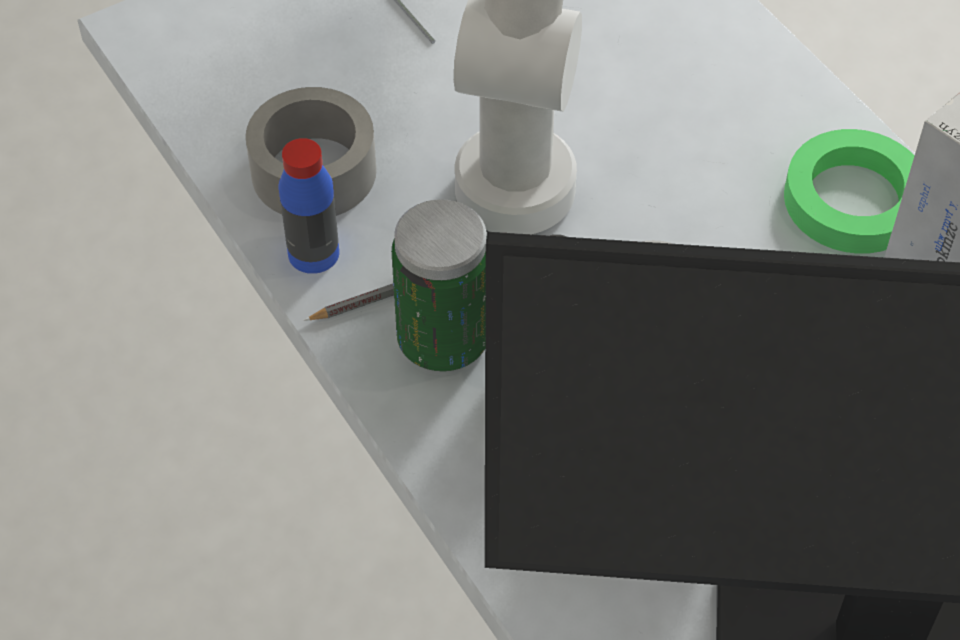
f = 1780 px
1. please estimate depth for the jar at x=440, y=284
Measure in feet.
4.2 ft
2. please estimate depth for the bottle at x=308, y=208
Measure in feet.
4.5 ft
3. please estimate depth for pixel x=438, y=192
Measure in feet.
4.9 ft
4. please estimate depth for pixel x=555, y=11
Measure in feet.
4.3 ft
